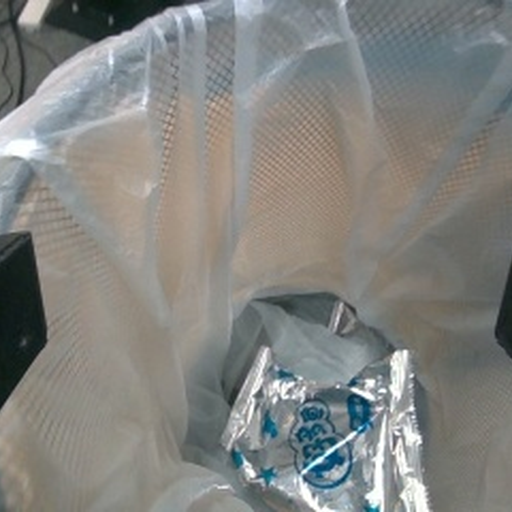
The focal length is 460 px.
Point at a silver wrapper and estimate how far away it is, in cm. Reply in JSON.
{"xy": [321, 442], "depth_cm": 33.4}
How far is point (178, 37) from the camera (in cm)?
15.4
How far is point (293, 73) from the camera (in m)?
0.184
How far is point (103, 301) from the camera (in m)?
0.169
